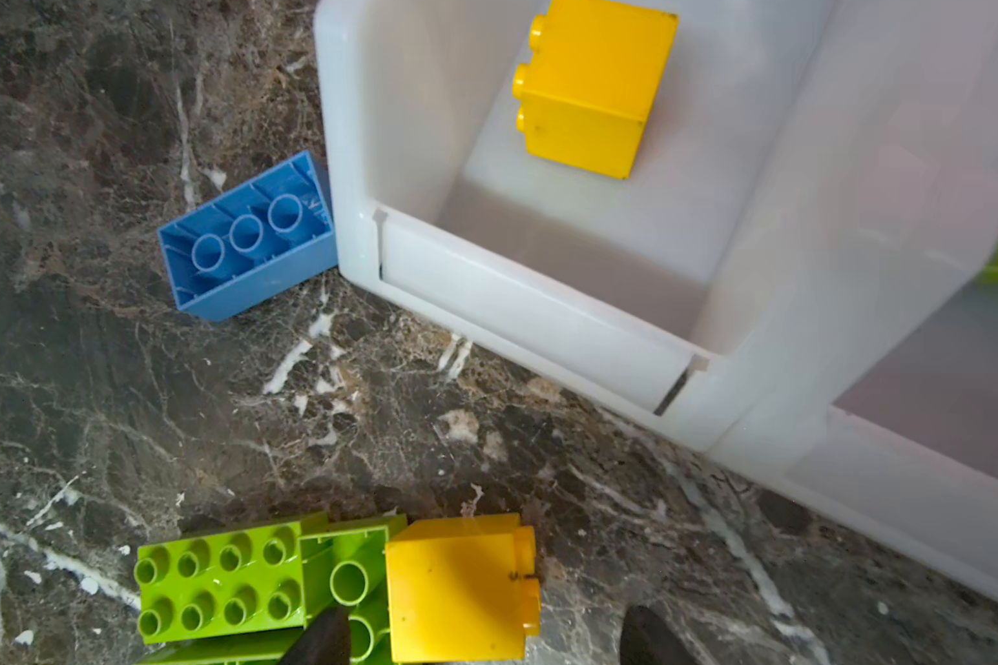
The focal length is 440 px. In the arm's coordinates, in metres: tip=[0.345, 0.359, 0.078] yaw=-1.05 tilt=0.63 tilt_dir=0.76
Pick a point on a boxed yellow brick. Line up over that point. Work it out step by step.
Boxed yellow brick: pixel (594, 82)
Going straight down, the gripper lands at: (494, 586)
Offset right in the image ≈ 0.033 m
Offset up in the image ≈ 0.136 m
Image right, in the arm's axes = (cos(yaw), sin(yaw)) = (cos(-1.05), sin(-1.05)) = (0.498, -0.867)
Image up, in the arm's axes = (-sin(yaw), cos(yaw)) = (0.867, 0.498)
Move = offset right × image right + offset up × image up = 0.033 × (0.498, -0.867) + 0.136 × (0.867, 0.498) = (0.134, 0.039) m
New position = tip + move = (0.345, 0.359) + (0.134, 0.039) = (0.479, 0.398) m
Length of the move = √(0.134² + 0.039²) = 0.140 m
Lined up to begin with (within 0.02 m)? 0.140 ≥ 0.02, so no
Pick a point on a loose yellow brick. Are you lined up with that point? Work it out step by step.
Loose yellow brick: pixel (462, 589)
Going straight down, the gripper lands at: (494, 586)
Offset right in the image ≈ -0.009 m
Offset up in the image ≈ -0.002 m
Image right, in the arm's axes = (cos(yaw), sin(yaw)) = (cos(-1.05), sin(-1.05)) = (0.498, -0.867)
Image up, in the arm's axes = (-sin(yaw), cos(yaw)) = (0.867, 0.498)
Move = offset right × image right + offset up × image up = -0.009 × (0.498, -0.867) + (-0.002) × (0.867, 0.498) = (-0.006, 0.007) m
New position = tip + move = (0.345, 0.359) + (-0.006, 0.007) = (0.339, 0.366) m
Length of the move = √((-0.006)² + 0.007²) = 0.009 m
Lined up (within 0.02 m)? 0.009 < 0.02, so yes
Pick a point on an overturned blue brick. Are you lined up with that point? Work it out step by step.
Overturned blue brick: pixel (249, 243)
Going straight down, the gripper lands at: (494, 586)
Offset right in the image ≈ -0.093 m
Offset up in the image ≈ 0.107 m
Image right, in the arm's axes = (cos(yaw), sin(yaw)) = (cos(-1.05), sin(-1.05)) = (0.498, -0.867)
Image up, in the arm's axes = (-sin(yaw), cos(yaw)) = (0.867, 0.498)
Move = offset right × image right + offset up × image up = -0.093 × (0.498, -0.867) + 0.107 × (0.867, 0.498) = (0.046, 0.134) m
New position = tip + move = (0.345, 0.359) + (0.046, 0.134) = (0.391, 0.493) m
Length of the move = √(0.046² + 0.134²) = 0.142 m
Lined up (within 0.02 m)? 0.142 ≥ 0.02, so no
